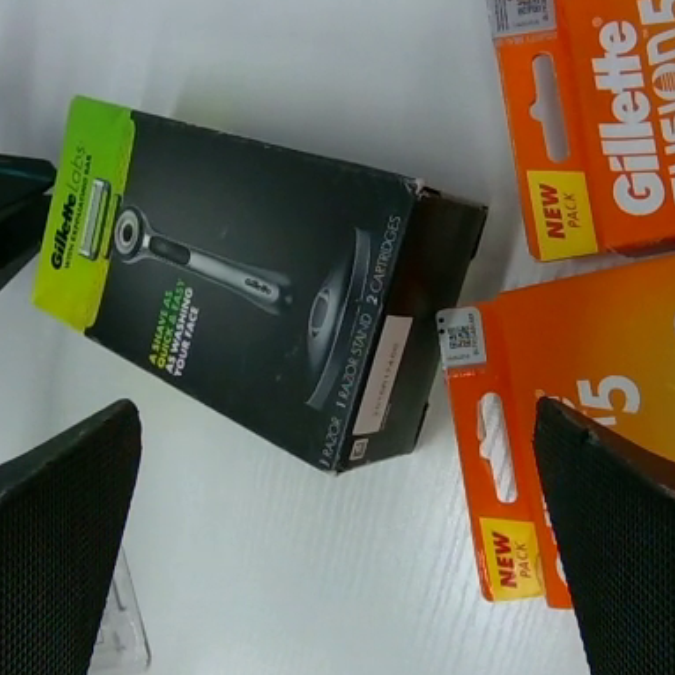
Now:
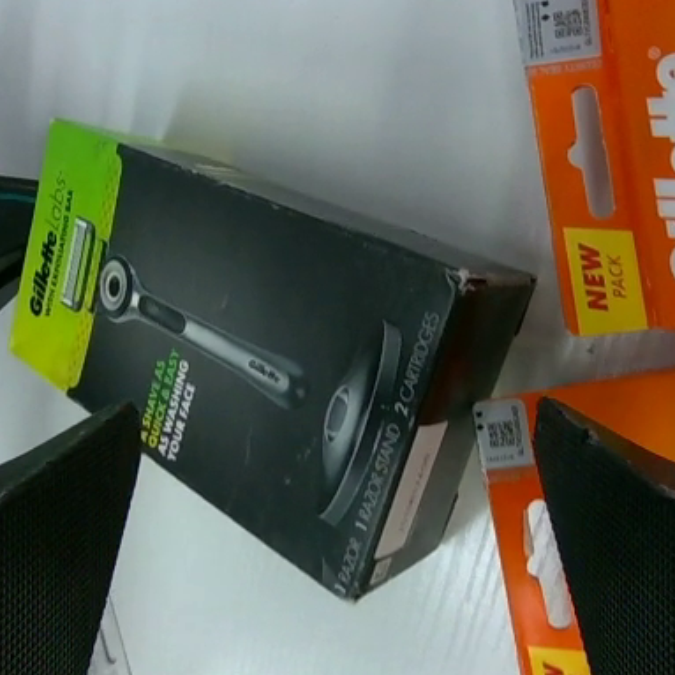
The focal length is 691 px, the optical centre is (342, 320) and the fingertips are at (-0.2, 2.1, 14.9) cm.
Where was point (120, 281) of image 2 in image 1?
[133, 227]
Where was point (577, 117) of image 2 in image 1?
[537, 79]
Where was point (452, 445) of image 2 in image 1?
[419, 350]
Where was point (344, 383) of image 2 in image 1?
[325, 285]
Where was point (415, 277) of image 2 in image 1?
[381, 189]
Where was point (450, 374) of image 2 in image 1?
[414, 278]
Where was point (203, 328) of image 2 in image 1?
[205, 257]
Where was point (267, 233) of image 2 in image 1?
[259, 170]
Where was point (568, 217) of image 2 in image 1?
[530, 162]
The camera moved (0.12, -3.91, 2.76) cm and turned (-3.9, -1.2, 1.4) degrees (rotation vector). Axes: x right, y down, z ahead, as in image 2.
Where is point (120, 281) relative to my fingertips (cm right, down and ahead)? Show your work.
In image 1: (133, 227)
Lens distortion: small
Corrected for the turn = (133, 227) rotated by (3.9, 1.2, -1.4) degrees = (144, 184)
Parallax in y = 184 − 281 = -97 px
Pixels from centre = 184 − 320 = -136 px
Depth = (focal length × move down − pixels from centre × move ahead) / parallax = (691 × (-3.91) − (-136) × 2.76) / (-97) = (-2701.81 − (-375.36)) / (-97) = -2326.45 / (-97) = 24.0 cm
Right of the camera = (x − centre x) × depth / focal length = (120 − 342) × 24.0 / 691 = -7.7 cm
Down from the camera = (y − centre y) × depth / focal length = (281 − 320) × 24.0 / 691 = -1.4 cm
Offset = (right, down, depth) − fingertips = (-7.7, -1.4, 24.0) − (-0.2, 2.1, 14.9) = (-7.5, -3.5, 9.1) cm
Between the fingers? no
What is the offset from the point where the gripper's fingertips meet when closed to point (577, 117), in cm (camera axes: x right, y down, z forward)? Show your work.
In image 1: (537, 79)
Lens distortion: small
Corrected for the turn = (537, 79) rotated by (3.9, 1.2, -1.4) degrees = (551, 18)
Parallax in y = 18 − 117 = -99 px
Pixels from centre = 18 − 320 = -302 px
Depth = (focal length × move down − pixels from centre × move ahead) / parallax = (691 × (-3.91) − (-302) × 2.76) / (-99) = (-2701.81 − (-833.52)) / (-99) = -1868.29 / (-99) = 18.9 cm
Right of the camera = (x − centre x) × depth / focal length = (577 − 342) × 18.9 / 691 = 6.4 cm
Down from the camera = (y − centre y) × depth / focal length = (117 − 320) × 18.9 / 691 = -5.6 cm
Offset = (right, down, depth) − fingertips = (6.4, -5.6, 18.9) − (-0.2, 2.1, 14.9) = (6.6, -7.7, 4.0) cm
Between the fingers? no
